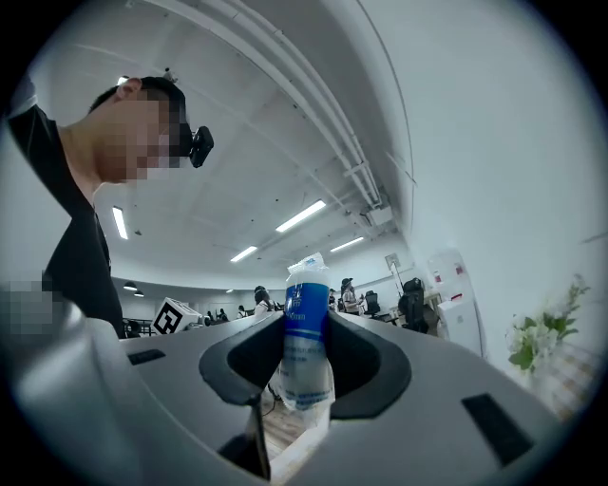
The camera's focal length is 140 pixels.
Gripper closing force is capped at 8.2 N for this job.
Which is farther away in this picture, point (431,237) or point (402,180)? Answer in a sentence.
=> Comparing point (402,180) and point (431,237), the more distant object is point (402,180).
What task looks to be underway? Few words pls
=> Gripping a plastic-wrapped item
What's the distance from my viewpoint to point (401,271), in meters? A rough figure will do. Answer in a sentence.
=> The distance from the camera to point (401,271) comes out to 4.6 m.
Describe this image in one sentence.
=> A fisheye view of a gripper holding a blue and white plastic-wrapped item in a bright white room, with a person wearing a head-mounted device on the left and other people in the background.
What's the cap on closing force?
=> The closing force is capped at 8.2 N.
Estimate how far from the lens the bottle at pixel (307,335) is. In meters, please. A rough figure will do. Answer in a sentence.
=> Seen from the camera, the bottle at pixel (307,335) lies at a depth of 0.1 m.
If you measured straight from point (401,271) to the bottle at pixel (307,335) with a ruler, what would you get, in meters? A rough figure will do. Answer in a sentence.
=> The real-world distance between point (401,271) and the bottle at pixel (307,335) is approximately 5.8 m.
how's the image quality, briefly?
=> Strong fisheye distortion, dark corners, slightly soft
